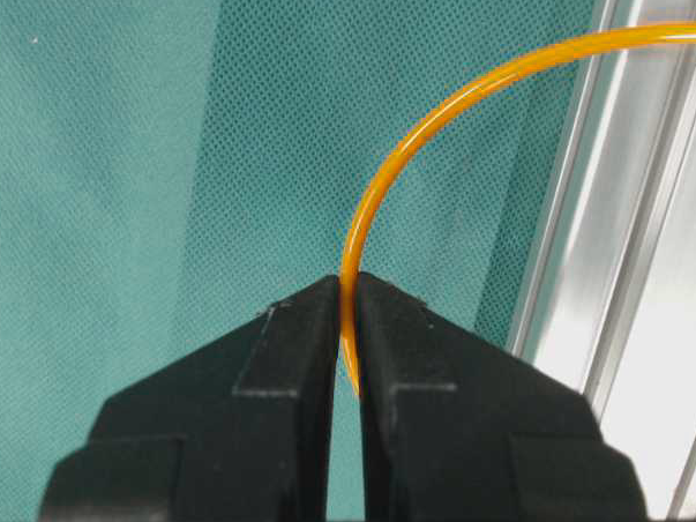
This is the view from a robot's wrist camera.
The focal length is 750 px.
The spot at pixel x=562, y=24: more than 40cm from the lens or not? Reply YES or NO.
NO.
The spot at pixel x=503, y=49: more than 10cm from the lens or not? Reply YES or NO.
YES.
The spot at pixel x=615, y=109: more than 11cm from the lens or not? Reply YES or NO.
YES.
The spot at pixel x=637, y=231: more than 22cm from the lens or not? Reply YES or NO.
NO.
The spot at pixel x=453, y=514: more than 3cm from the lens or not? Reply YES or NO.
YES.
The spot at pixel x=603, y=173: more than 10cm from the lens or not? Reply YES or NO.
YES.
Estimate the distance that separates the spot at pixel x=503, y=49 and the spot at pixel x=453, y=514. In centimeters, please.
Just about 14.2cm.
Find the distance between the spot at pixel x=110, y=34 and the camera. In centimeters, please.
It's about 18.7cm away.
